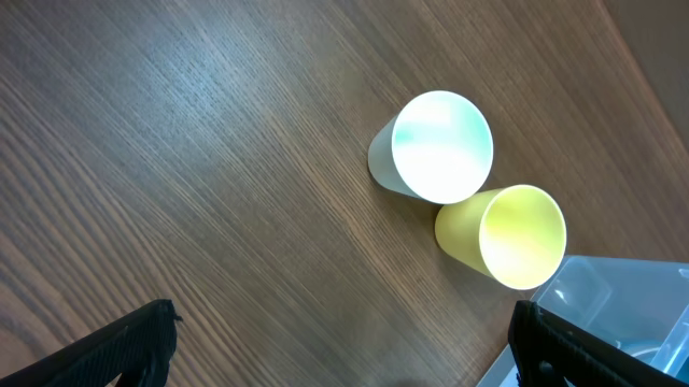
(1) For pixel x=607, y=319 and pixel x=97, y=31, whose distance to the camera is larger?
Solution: Pixel x=607, y=319
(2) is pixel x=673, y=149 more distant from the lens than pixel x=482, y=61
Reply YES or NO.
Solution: YES
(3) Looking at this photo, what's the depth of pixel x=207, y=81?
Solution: Roughly 27.8 centimetres
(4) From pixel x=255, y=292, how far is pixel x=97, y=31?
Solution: Roughly 23.4 centimetres
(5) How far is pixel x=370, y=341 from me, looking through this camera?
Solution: Roughly 31.0 centimetres
